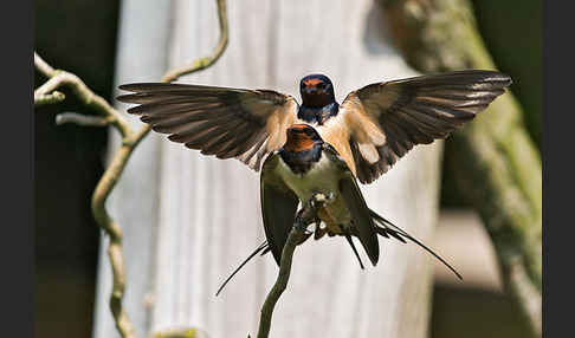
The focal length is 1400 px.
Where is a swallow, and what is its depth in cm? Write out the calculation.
Pixel: (337, 123)
Edges: (131, 112), (508, 84)
Size in the image = sqrt((508 - 131)**2 + (112 - 84)**2) = 378 px
True size ~ 29.5 cm
Distance = focal length * true size / size in the image = 1400 * 29.5 / 378 = 109.3 cm
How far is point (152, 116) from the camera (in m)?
1.039
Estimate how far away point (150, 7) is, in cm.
154.7
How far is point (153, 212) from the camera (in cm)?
153.9
